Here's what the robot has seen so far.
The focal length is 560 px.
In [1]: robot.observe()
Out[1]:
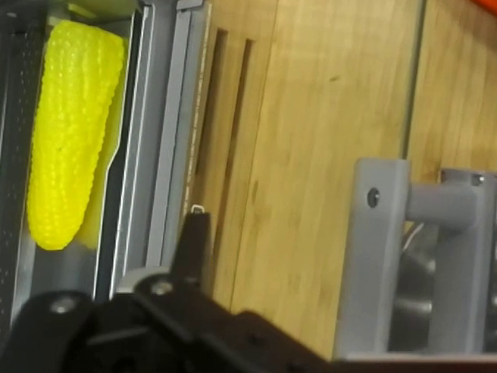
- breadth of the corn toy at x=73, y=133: 48 mm.
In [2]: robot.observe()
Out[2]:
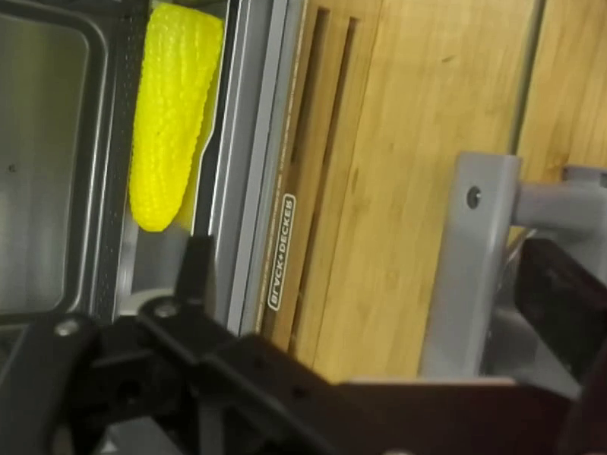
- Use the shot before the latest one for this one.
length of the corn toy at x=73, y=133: 158 mm.
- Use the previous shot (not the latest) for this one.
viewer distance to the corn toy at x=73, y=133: 367 mm.
